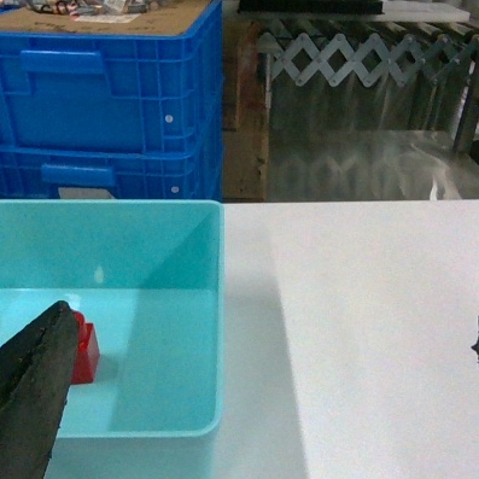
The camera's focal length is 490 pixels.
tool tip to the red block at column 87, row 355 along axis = 7.4 in.
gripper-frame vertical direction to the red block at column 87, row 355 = Down.
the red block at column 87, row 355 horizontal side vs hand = Left.
